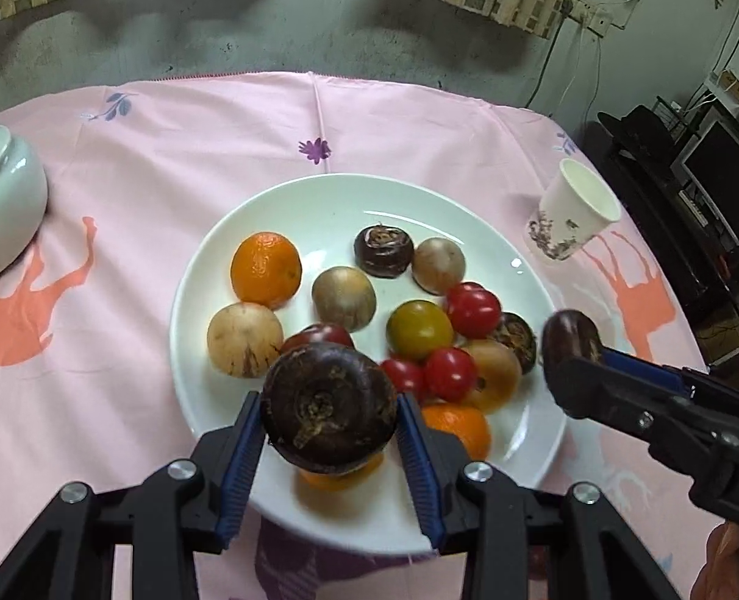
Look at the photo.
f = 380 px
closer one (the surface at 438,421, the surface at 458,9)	the surface at 438,421
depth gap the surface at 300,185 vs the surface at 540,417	4.0 cm
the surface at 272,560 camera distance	15.6 cm
